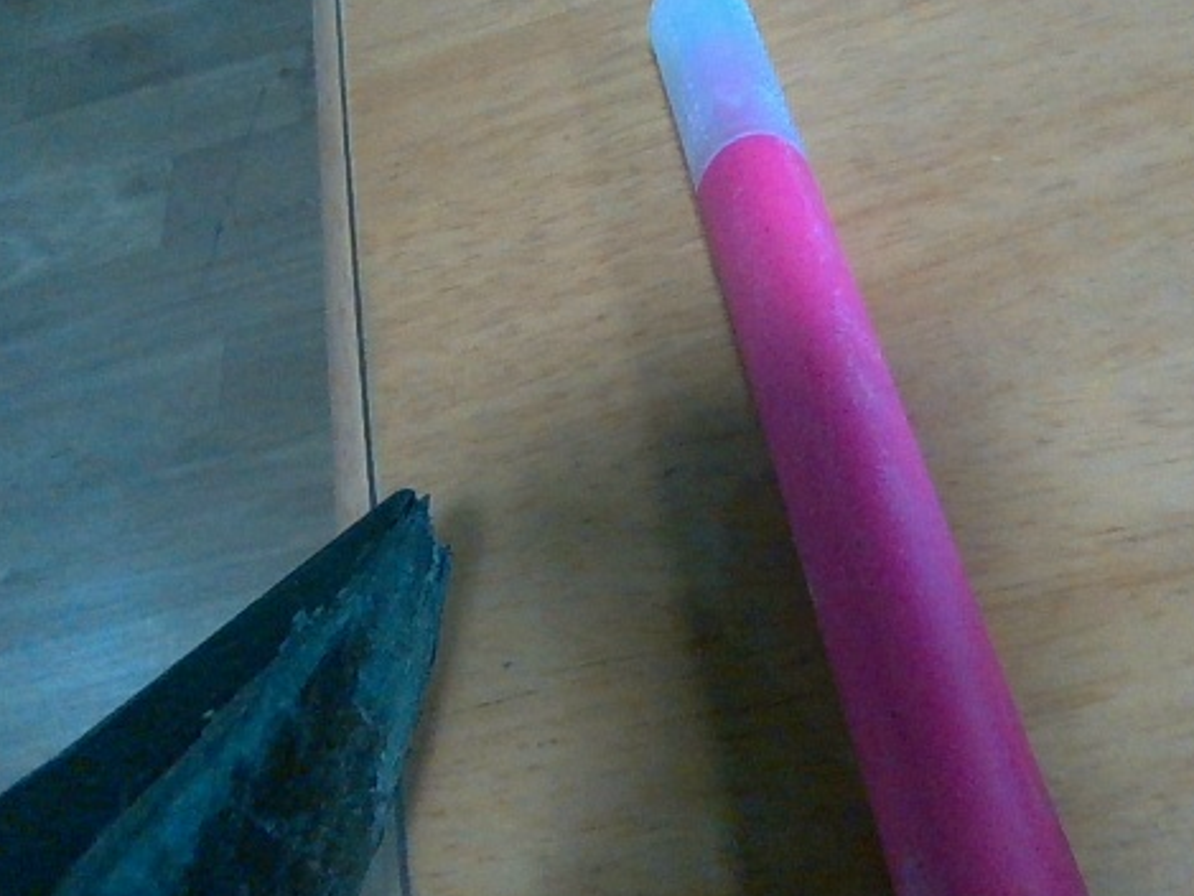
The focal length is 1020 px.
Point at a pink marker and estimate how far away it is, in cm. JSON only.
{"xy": [973, 838], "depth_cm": 8.3}
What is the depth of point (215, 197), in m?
0.871
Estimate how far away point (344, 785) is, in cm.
8.2
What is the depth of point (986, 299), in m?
0.126
